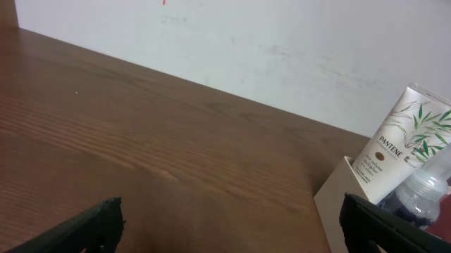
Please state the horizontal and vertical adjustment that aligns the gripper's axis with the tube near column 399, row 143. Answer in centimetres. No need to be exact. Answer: Shift 19 centimetres to the right and 6 centimetres down.
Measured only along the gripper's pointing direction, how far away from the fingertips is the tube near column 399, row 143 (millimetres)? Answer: Close to 150 millimetres.
